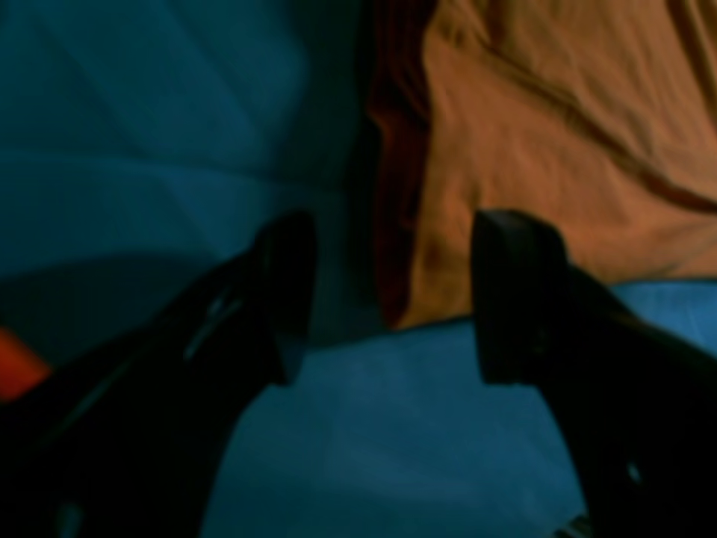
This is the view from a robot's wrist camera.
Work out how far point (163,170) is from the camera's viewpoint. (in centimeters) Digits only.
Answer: 11.7
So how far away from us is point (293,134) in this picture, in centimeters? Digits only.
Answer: 13.4
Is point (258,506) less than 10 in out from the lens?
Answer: Yes.
